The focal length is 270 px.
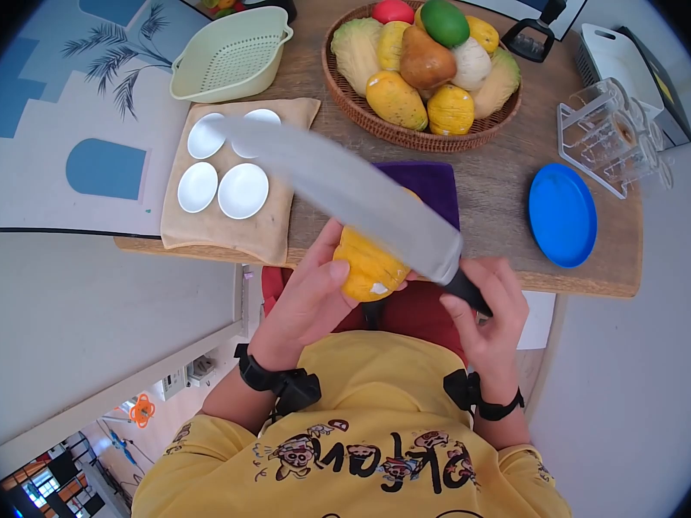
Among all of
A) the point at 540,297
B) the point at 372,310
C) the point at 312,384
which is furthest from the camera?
the point at 540,297

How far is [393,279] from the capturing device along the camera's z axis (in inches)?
7.62

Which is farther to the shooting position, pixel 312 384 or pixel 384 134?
pixel 384 134

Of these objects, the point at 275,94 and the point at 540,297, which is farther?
the point at 540,297

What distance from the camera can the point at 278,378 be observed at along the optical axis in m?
0.263

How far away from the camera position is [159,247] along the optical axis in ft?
1.402

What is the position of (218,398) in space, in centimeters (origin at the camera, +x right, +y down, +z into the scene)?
(-15.7, 17.1, 26.8)

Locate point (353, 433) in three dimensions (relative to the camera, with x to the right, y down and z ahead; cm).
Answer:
(0.8, 17.4, 22.4)

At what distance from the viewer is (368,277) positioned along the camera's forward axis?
0.184m

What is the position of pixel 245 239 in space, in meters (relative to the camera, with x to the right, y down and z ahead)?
(-0.152, -0.031, 0.384)

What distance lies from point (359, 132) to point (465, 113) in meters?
0.170

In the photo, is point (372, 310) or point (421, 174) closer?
point (421, 174)

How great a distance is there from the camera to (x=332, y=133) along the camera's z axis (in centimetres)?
39.8

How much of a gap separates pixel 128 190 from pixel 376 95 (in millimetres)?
431

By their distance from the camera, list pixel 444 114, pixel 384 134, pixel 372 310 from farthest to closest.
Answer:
1. pixel 372 310
2. pixel 384 134
3. pixel 444 114

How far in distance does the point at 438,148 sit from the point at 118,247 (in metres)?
0.673

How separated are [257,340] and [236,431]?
111 millimetres

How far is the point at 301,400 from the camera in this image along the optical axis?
24.4cm

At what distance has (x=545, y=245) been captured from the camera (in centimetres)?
34.5

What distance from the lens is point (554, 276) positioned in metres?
0.358

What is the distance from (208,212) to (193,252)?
0.279 feet

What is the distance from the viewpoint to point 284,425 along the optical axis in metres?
0.222

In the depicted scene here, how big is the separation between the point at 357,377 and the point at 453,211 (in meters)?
0.270
